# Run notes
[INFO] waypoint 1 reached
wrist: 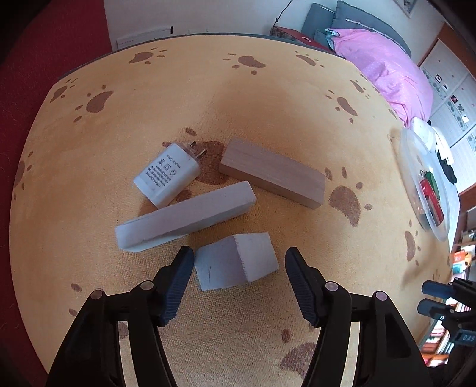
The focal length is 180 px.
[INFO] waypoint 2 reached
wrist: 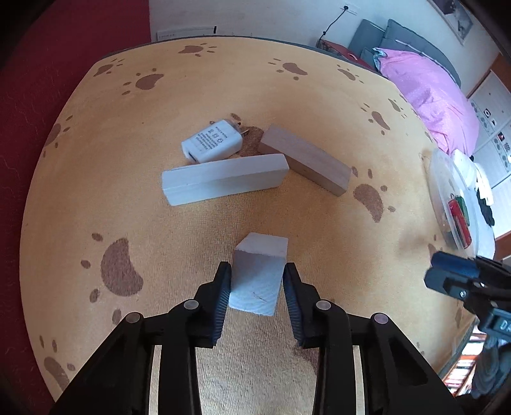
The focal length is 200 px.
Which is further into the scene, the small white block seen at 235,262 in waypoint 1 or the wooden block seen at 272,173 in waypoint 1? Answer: the wooden block
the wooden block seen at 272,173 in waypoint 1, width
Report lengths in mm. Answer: approx. 32 mm
